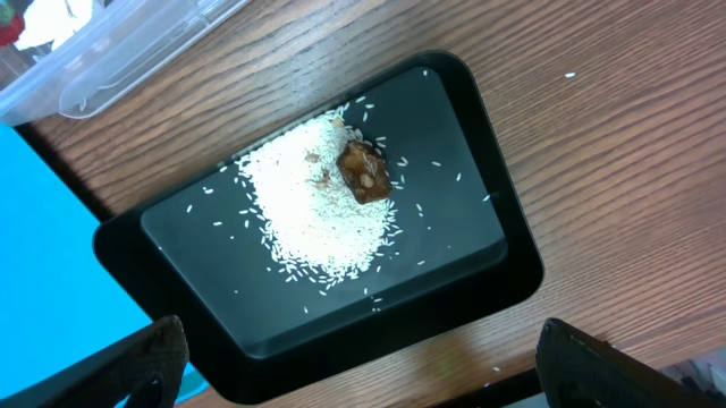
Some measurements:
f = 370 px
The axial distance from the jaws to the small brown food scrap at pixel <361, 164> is 161 mm.
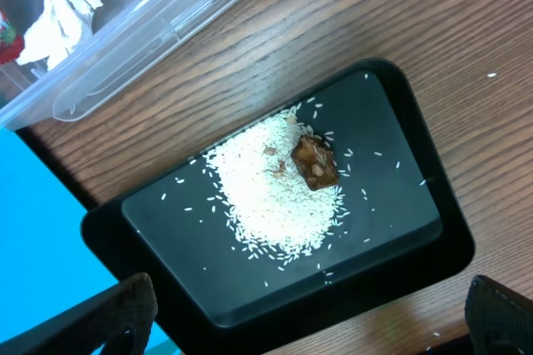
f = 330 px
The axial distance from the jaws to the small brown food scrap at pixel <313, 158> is 161 mm.
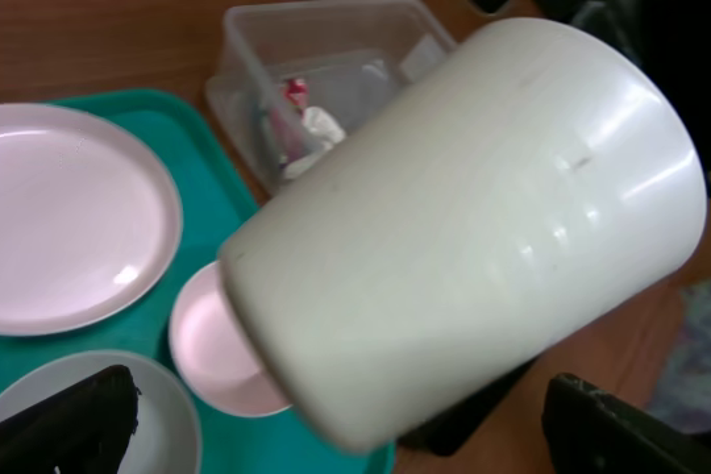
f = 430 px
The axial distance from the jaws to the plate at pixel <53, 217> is 223 mm.
